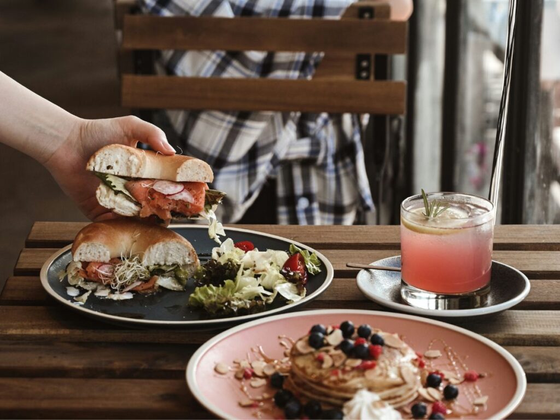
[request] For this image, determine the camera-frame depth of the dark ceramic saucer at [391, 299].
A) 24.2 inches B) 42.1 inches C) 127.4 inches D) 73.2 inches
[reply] B)
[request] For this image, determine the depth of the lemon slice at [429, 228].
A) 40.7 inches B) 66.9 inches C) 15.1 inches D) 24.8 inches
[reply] A)
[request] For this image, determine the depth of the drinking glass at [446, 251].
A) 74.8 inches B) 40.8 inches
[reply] B)
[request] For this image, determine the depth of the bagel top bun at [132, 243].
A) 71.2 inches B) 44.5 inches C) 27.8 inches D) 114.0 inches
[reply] B)
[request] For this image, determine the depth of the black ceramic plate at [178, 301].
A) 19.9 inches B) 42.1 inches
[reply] B)
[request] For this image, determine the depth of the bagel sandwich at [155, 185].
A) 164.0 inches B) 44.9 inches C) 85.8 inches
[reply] B)
